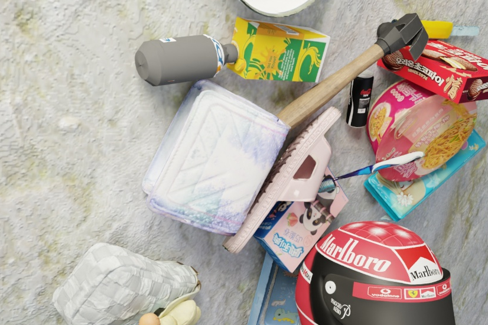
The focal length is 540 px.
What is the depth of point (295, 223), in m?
0.800
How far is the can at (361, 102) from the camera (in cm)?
79.7
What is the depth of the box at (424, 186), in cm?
100.0
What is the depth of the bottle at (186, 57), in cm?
57.2
